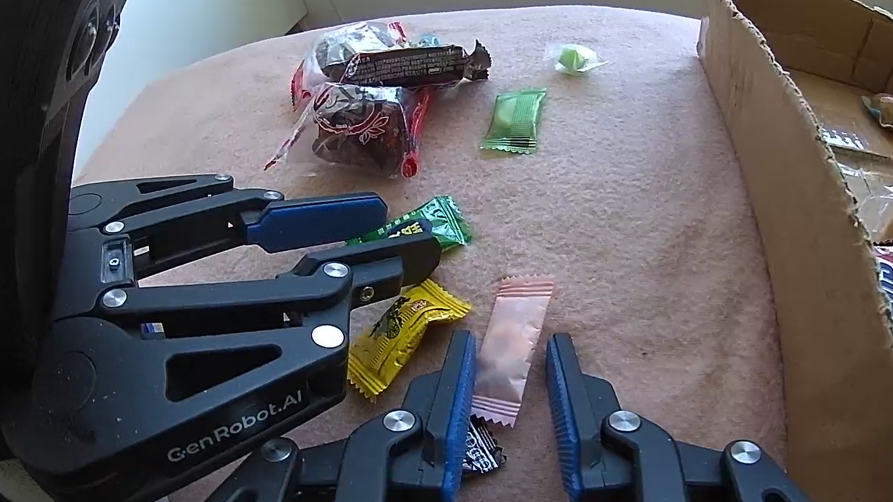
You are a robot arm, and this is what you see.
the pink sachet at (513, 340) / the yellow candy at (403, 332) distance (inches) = 1.4
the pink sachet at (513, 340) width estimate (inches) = 0.7
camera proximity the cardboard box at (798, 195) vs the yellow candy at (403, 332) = cardboard box
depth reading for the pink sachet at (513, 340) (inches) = 4.8
